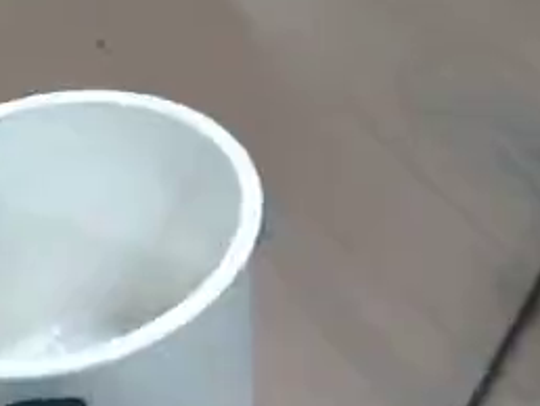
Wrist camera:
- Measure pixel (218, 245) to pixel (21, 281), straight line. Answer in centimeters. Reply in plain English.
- The actual distance between pixel (218, 245) and pixel (21, 281) is close to 6.8 cm.
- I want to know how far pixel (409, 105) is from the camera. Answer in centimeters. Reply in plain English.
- The distance from the camera to pixel (409, 105) is 35.9 cm.
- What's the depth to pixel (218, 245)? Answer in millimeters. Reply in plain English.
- The distance between the lens and pixel (218, 245) is 206 mm.
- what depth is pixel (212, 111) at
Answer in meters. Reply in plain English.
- Seen from the camera, pixel (212, 111) lies at a depth of 0.358 m.
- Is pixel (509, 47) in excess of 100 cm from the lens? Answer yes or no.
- No.
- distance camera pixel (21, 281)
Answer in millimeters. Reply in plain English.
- Looking through the camera, pixel (21, 281) is about 234 mm away.
